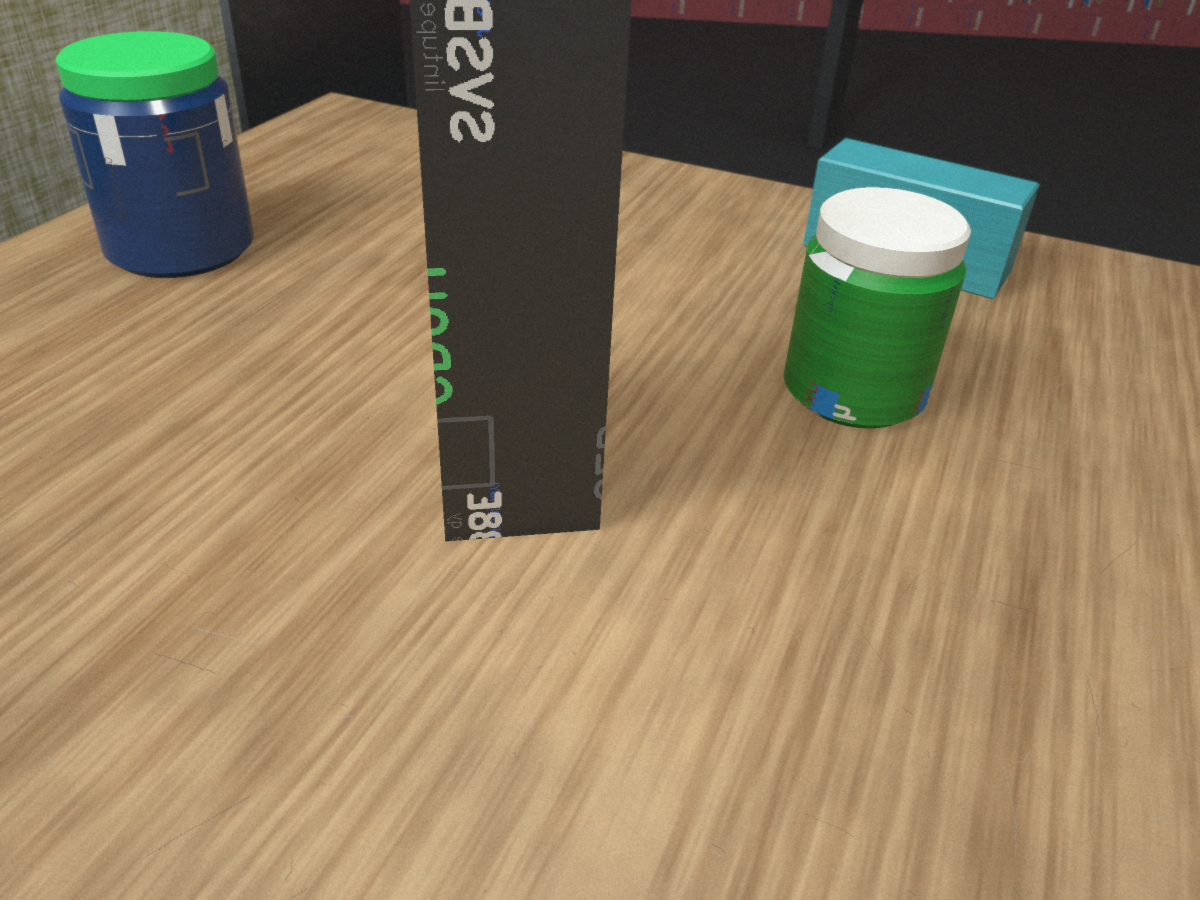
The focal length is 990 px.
Question: Please report the distance between the lens and the jar @ (x=156, y=152).
Answer: 50.7 cm

Question: depth of the spot at pixel (x=217, y=113)
Answer: 52.3 cm

Question: i need the depth for the spot at pixel (x=837, y=247)
Answer: 42.5 cm

Question: Taking 27 cm as the threshold, is the spot at pixel (x=584, y=475) beyond it from the camera?
Answer: Yes

Question: From where this photo was taken, how far away is the spot at pixel (x=494, y=210)?
Answer: 31.2 cm

